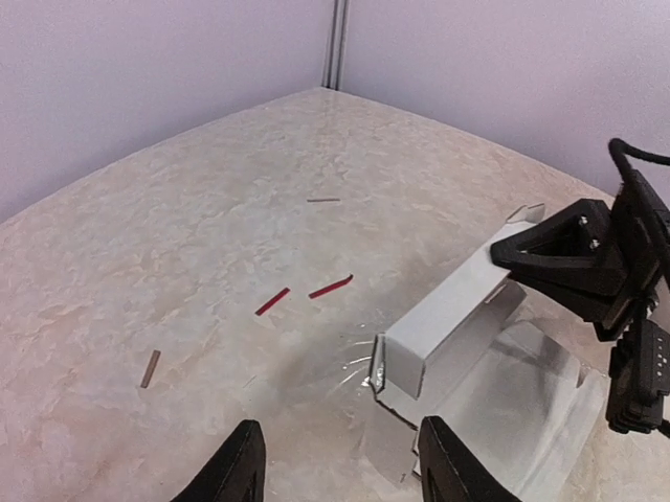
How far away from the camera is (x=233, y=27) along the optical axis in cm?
51.4

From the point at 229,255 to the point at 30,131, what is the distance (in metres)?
0.310

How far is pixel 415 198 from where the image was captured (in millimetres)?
420

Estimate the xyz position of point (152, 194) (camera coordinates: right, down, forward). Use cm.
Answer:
(-20.8, -6.5, 38.0)

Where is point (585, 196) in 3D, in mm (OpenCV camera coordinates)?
(403, -90, 499)

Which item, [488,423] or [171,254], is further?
[171,254]

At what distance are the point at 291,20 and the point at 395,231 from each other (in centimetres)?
51.1

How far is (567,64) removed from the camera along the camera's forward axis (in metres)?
0.511

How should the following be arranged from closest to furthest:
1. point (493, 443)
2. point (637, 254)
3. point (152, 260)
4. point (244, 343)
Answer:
point (637, 254), point (493, 443), point (244, 343), point (152, 260)

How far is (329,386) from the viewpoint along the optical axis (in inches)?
9.03

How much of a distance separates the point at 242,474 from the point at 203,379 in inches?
6.53

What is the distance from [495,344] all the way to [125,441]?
271 mm

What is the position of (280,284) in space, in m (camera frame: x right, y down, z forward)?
(-0.045, 0.027, 0.295)

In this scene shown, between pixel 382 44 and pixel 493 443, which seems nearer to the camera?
pixel 493 443

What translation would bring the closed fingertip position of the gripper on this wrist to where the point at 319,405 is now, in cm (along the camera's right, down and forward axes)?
(-1.2, 4.5, 12.4)

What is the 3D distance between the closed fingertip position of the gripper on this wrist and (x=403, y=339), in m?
0.073

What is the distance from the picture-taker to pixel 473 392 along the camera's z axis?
0.232 metres

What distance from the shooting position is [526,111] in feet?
1.978

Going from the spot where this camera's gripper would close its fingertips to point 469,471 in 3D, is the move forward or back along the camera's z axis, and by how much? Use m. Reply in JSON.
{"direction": "back", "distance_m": 0.030}

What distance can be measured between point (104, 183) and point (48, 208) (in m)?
0.078

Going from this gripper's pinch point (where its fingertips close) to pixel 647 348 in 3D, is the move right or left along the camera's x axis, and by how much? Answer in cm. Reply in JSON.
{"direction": "right", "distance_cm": 14.4}

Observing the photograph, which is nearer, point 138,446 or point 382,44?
point 138,446

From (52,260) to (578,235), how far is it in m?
0.430

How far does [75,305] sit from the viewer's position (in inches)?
9.82

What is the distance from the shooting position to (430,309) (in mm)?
174

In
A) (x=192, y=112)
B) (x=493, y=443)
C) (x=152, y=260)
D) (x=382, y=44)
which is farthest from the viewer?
(x=382, y=44)

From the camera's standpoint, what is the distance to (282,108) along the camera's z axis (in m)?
0.620
